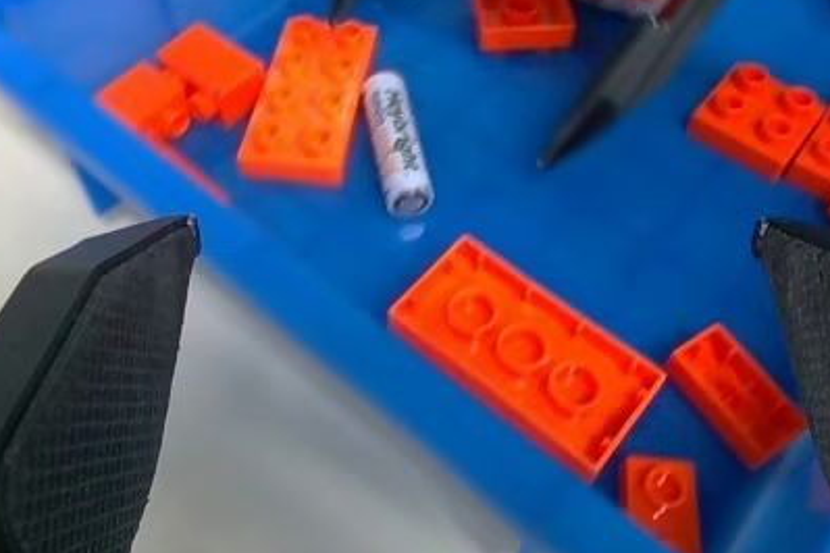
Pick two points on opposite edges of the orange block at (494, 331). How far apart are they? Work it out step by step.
Actual size ≈ 5.9 cm
Endpoints: (420, 278), (630, 429)
Size in pixels = √((630 - 420)² + (429 - 278)²) = 259 px
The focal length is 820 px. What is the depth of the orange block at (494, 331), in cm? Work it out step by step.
Distance = focal length × actual size / size in pixels = 820 × 5.9 / 259 = 18.7 cm
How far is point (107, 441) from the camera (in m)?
0.072
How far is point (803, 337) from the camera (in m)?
0.091
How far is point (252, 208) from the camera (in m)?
0.231
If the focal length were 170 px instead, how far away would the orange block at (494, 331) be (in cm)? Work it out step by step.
Distance = focal length × actual size / size in pixels = 170 × 5.9 / 259 = 3.9 cm
